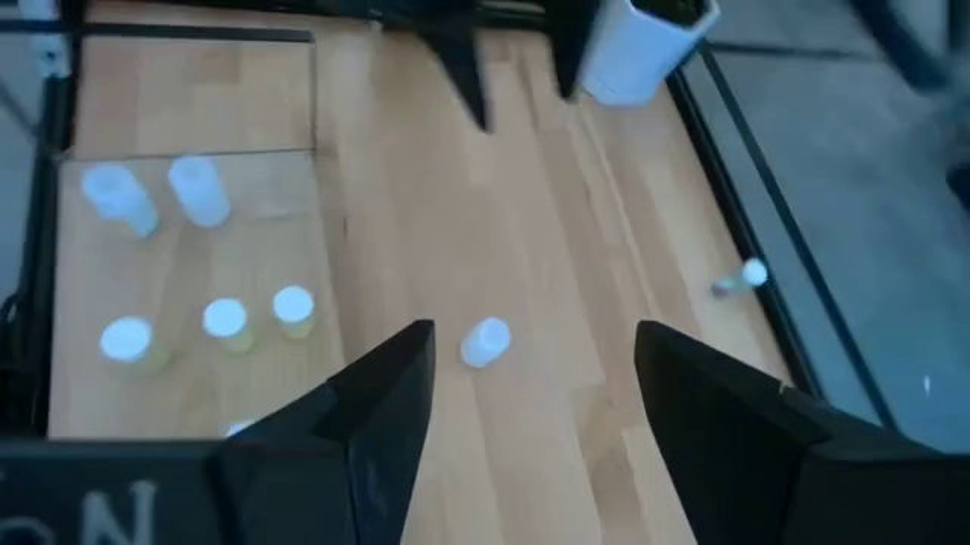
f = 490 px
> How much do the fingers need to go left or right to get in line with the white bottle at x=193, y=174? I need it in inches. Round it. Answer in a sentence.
For the fingers to line up with the white bottle at x=193, y=174, the hand should shift 9 in to the left.
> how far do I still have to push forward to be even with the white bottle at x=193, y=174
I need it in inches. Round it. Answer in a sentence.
The remaining forward travel before the fingers are even with the white bottle at x=193, y=174 is 11 in.
